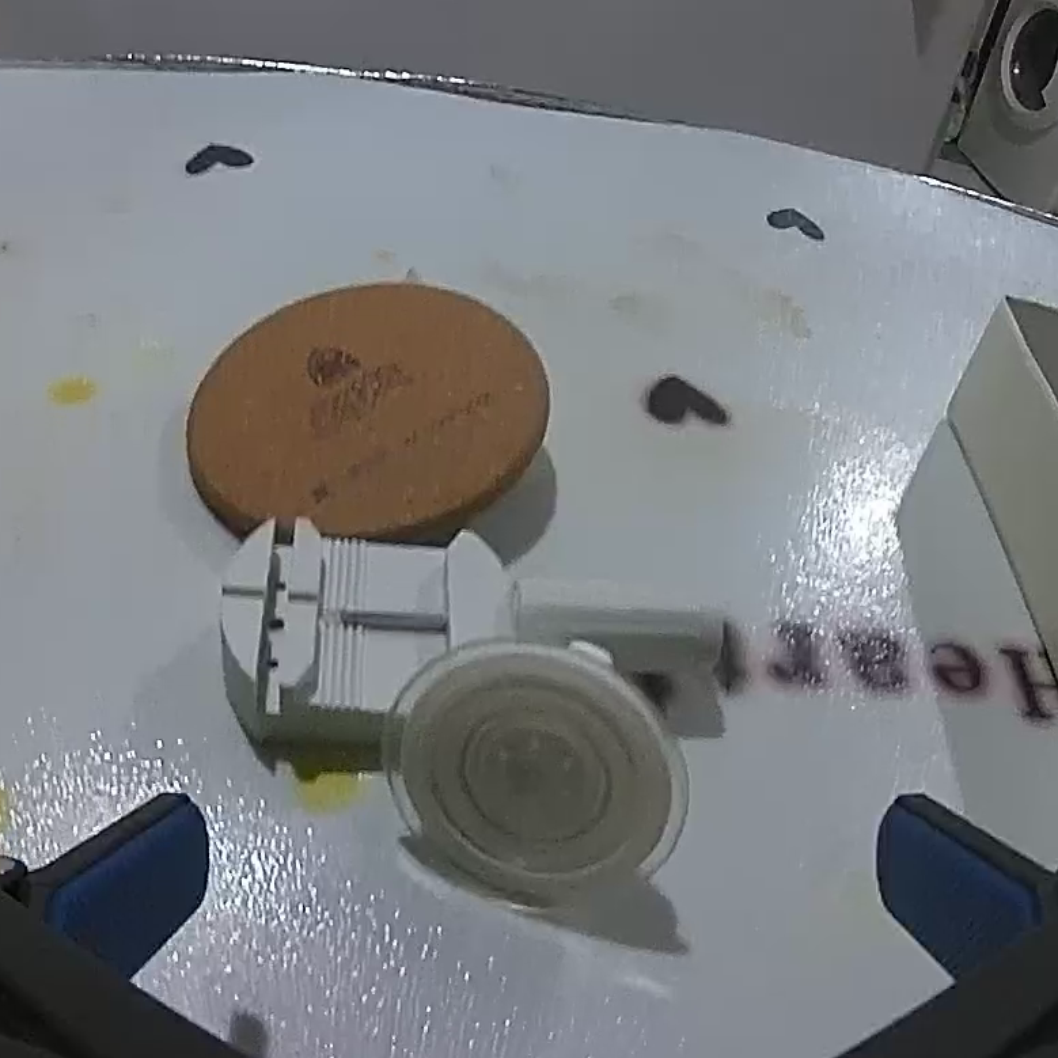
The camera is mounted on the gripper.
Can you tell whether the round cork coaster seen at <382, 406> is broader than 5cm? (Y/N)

Y

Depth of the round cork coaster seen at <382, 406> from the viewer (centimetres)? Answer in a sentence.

From where the picture was taken, the round cork coaster seen at <382, 406> is about 26.4cm away.

